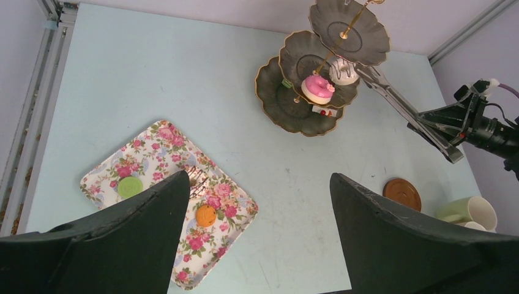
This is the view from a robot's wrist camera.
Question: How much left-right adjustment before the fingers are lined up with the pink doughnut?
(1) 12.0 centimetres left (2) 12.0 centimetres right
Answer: 2

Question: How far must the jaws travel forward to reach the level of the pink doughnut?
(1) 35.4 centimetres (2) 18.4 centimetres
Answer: 1

